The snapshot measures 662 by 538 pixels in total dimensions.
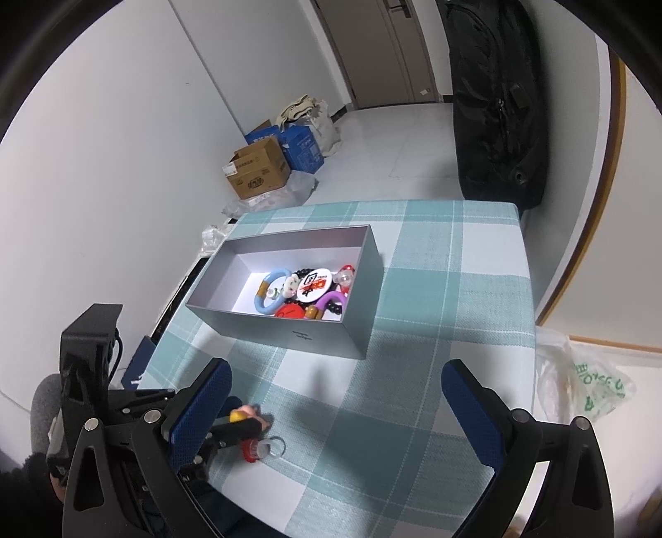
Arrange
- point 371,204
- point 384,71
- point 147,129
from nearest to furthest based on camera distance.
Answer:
point 371,204 < point 147,129 < point 384,71

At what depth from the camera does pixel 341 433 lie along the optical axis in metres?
0.173

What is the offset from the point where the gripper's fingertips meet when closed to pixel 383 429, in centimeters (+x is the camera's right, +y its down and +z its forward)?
(3.2, 6.8, 3.6)

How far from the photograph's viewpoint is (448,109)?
156.7 cm

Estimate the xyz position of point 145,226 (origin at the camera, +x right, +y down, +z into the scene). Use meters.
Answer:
(-0.819, -0.256, 0.838)

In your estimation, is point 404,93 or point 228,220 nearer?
point 228,220

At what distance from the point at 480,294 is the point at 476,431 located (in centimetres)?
16.3

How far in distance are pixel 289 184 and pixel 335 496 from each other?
1.221 metres

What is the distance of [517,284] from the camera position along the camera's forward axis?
0.630ft

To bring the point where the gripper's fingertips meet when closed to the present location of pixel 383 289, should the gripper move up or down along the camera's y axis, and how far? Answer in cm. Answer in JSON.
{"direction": "up", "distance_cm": 3.4}

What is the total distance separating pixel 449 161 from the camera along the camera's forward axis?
108.6 centimetres

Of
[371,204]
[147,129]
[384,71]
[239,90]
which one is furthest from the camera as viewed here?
[384,71]

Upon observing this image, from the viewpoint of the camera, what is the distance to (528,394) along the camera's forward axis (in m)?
0.136

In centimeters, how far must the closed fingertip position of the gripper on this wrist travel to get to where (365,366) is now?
8.2

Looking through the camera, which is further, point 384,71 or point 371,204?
point 384,71

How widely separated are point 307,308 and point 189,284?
1.006 meters

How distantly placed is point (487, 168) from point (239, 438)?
478mm

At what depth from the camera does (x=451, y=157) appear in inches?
43.57

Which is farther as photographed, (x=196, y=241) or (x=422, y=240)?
(x=196, y=241)

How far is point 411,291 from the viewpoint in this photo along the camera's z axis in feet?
0.761

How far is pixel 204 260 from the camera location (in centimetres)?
109.5

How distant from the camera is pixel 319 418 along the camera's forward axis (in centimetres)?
18.6

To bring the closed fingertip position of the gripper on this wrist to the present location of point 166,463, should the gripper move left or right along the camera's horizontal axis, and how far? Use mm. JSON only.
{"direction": "left", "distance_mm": 45}

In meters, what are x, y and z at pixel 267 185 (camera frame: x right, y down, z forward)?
(-0.337, -0.485, 1.121)

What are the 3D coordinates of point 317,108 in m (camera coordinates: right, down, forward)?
(-0.125, -1.074, 1.257)

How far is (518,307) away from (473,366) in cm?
6.8

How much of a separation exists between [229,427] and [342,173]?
1.353 m
